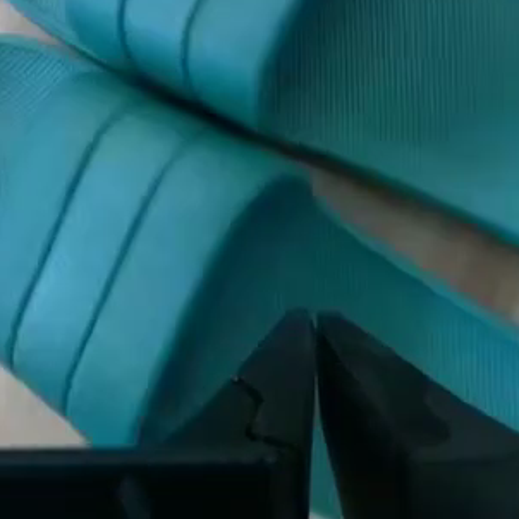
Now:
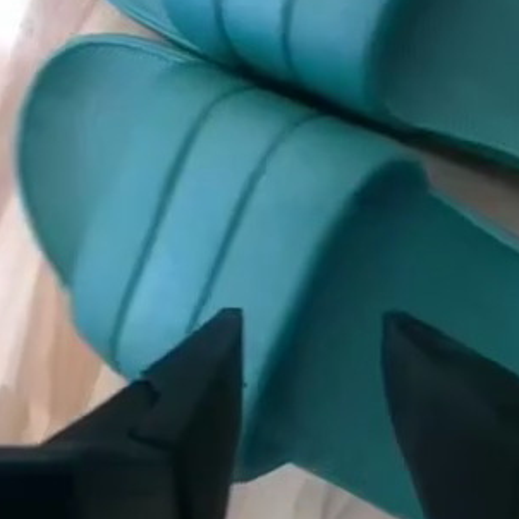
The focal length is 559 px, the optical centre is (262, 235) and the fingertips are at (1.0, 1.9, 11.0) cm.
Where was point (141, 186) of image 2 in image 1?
[42, 190]
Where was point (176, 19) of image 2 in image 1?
[78, 28]
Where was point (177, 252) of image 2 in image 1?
[77, 254]
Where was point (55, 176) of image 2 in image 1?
out of view
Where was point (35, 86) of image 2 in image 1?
out of view
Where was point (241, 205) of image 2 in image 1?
[141, 211]
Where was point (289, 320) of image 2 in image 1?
[185, 319]
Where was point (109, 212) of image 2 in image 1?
[8, 215]
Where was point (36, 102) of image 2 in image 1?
out of view
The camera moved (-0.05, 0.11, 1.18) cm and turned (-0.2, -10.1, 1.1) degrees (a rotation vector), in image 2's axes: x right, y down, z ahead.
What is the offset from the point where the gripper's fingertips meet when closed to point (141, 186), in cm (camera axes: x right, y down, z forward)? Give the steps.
In image 1: (42, 190)
Lens distortion: small
With the camera's turn undone = (42, 190) rotated by (0.2, 10.1, -1.1) degrees = (149, 193)
Shift in x = 149 − 141 = 8 px, too small to triangulate
Estimated depth ≈ 16.1 cm
Right of the camera = (x − centre x) × depth / focal length = (141 − 262) × 16.1 / 559 = -3.5 cm
Down from the camera = (y − centre y) × depth / focal length = (186 − 235) × 16.1 / 559 = -1.4 cm
From the fingertips = (right, down, depth) − fingertips = (-3.5, -1.4, 16.1) − (1.0, 1.9, 11.0) = (-4.5, -3.3, 5.1) cm
Between the fingers? no
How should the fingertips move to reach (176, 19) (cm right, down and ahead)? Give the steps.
In image 1: (78, 28)
Lens distortion: small
With the camera's turn undone = (78, 28) rotated by (0.2, 10.1, -1.1) degrees = (178, 37)
Shift in y = 37 − 19 = 18 px
Pixels from centre = 37 − 235 = -198 px
Depth = (focal length × move down − pixels from centre × move ahead) / shift = (559 × 0.11 − (-198) × 1.18) / 18 = (61.49 − (-233.64)) / 18 = 295.13 / 18 = 16.4 cm
Right of the camera = (x − centre x) × depth / focal length = (176 − 262) × 16.4 / 559 = -2.5 cm
Down from the camera = (y − centre y) × depth / focal length = (19 − 235) × 16.4 / 559 = -6.3 cm
From the fingertips = (right, down, depth) − fingertips = (-2.5, -6.3, 16.4) − (1.0, 1.9, 11.0) = (-3.5, -8.2, 5.4) cm
Between the fingers? no
